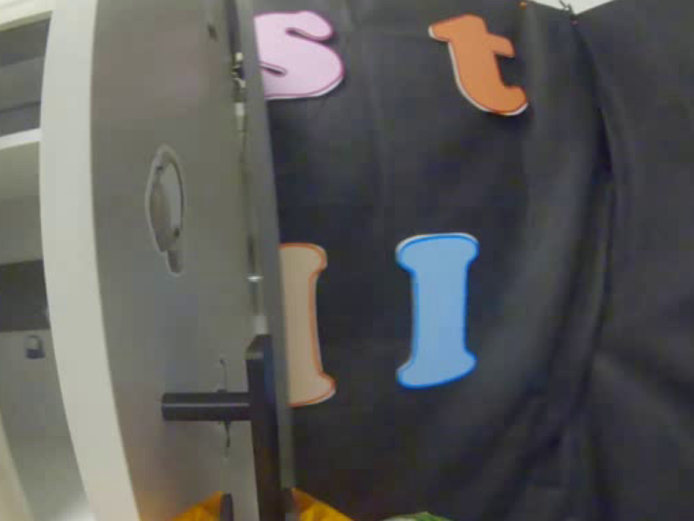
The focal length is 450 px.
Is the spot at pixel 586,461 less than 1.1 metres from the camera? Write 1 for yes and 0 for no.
1
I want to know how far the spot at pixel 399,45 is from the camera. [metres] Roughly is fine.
It's 0.64 metres away.
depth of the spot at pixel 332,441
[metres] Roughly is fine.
0.61 metres.
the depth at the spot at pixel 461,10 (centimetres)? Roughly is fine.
It's 66 centimetres away.
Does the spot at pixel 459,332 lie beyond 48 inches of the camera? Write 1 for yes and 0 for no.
0
